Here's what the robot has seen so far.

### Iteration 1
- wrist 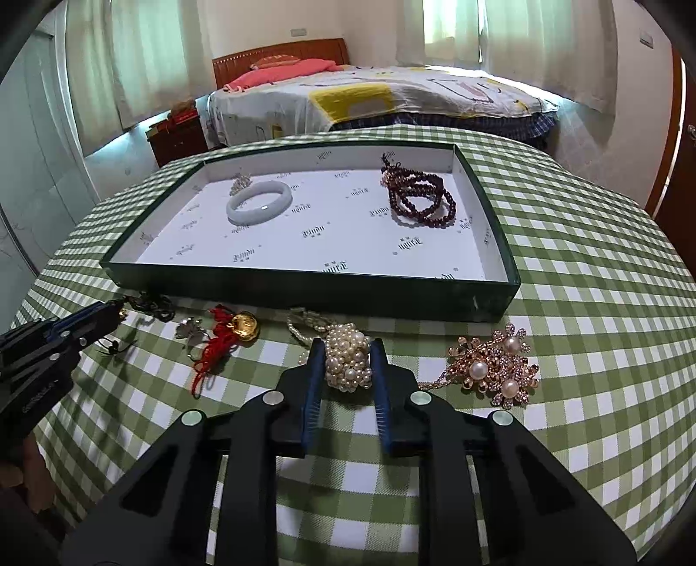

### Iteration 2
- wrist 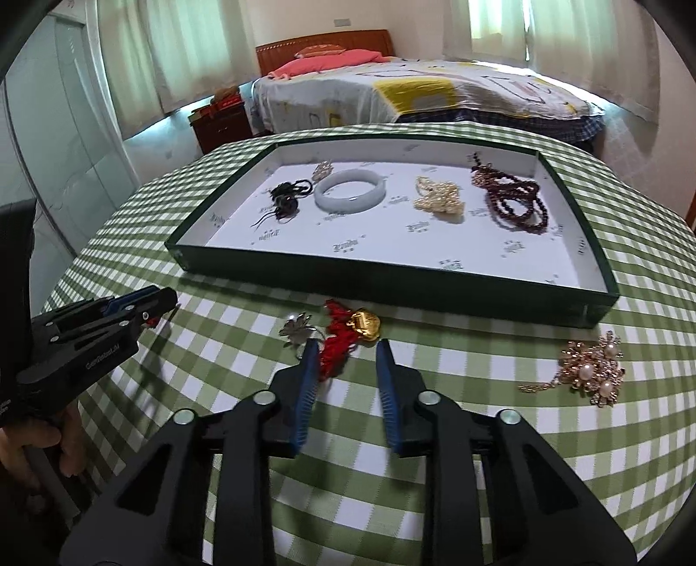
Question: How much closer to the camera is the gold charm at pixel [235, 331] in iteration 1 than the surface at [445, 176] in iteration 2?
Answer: 4.2 inches

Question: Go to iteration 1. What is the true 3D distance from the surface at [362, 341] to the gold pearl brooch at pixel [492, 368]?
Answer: Roughly 2.6 inches

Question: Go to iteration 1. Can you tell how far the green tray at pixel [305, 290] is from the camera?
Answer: Roughly 5.6 inches

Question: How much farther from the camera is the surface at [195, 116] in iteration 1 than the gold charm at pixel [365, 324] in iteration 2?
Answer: 55.3 inches

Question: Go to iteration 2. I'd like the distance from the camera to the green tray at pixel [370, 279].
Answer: Roughly 5.7 inches

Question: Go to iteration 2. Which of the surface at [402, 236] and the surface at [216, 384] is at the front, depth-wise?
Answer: The surface at [216, 384]

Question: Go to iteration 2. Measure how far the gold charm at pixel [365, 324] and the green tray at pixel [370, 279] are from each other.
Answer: Roughly 1.0 inches

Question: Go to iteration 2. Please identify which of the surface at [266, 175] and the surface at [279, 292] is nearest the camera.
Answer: The surface at [279, 292]

